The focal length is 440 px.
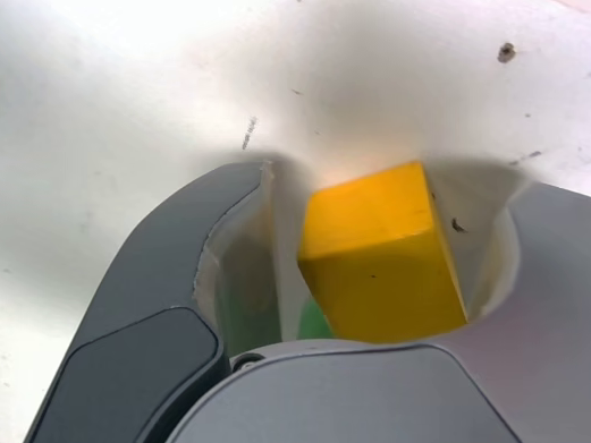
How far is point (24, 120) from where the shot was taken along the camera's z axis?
16.1cm

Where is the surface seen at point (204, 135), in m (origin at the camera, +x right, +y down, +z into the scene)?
(-0.032, -0.031, 0.155)

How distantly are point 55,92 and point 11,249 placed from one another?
0.092m

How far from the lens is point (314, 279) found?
0.446 feet

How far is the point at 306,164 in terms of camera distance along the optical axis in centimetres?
15.6

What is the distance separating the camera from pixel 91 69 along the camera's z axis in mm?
146

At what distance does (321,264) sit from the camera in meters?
0.133

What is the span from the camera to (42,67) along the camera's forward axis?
14.8 centimetres

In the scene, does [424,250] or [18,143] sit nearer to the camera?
[424,250]

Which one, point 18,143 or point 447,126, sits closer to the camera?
point 447,126

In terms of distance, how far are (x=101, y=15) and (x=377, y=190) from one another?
105 mm

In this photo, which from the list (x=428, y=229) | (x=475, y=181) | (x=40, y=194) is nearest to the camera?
(x=428, y=229)

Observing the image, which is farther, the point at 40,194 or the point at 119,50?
the point at 40,194

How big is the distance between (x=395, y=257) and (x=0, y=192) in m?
0.167

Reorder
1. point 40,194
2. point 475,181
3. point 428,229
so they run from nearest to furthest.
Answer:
point 428,229 → point 475,181 → point 40,194

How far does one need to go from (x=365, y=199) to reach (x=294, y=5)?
0.208ft

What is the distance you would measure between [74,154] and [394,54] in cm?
12.3

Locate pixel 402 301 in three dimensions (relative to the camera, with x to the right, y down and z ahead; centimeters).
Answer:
(3.1, 2.4, 13.4)

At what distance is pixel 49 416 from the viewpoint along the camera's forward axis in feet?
0.211

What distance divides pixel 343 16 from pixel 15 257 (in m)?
0.185

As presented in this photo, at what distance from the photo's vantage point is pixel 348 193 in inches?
5.96

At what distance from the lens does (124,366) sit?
0.069 meters

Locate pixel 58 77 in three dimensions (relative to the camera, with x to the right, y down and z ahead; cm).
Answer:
(-8.4, -5.1, 14.9)
